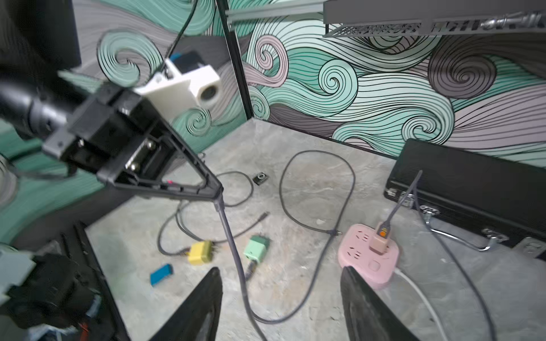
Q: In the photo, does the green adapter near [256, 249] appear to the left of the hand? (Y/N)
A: Y
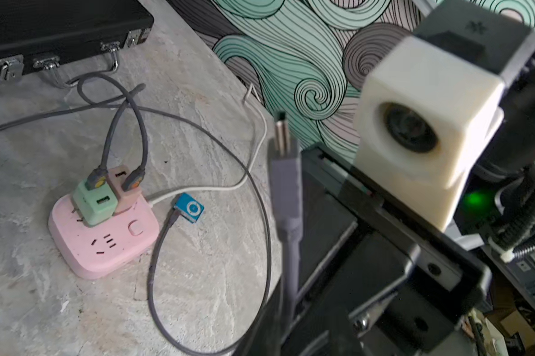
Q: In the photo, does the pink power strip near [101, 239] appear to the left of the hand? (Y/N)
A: Y
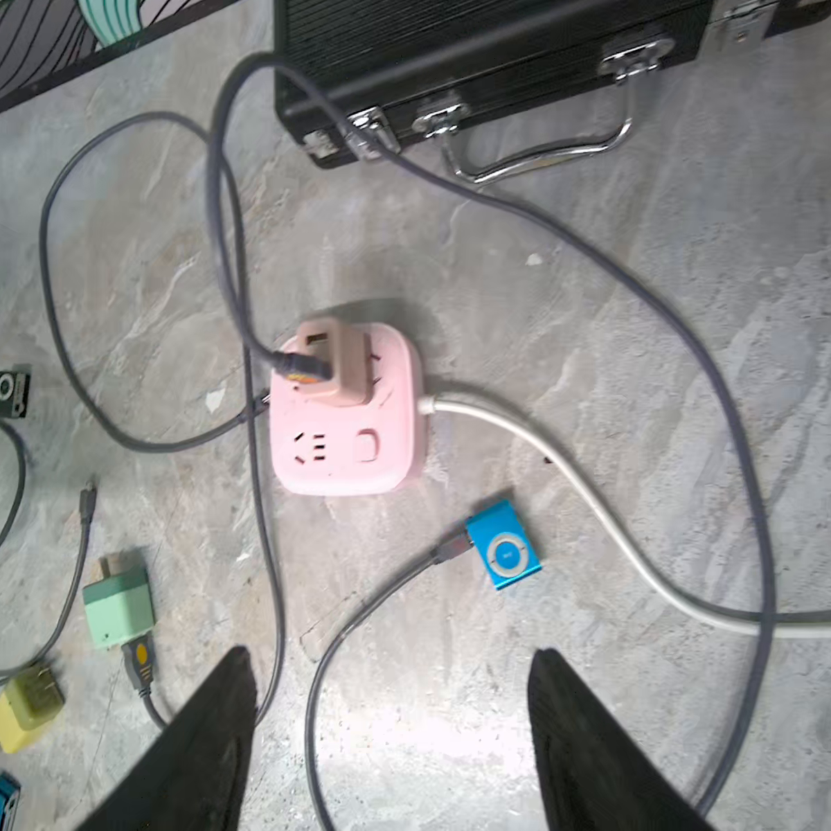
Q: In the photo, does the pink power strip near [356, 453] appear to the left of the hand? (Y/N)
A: Y
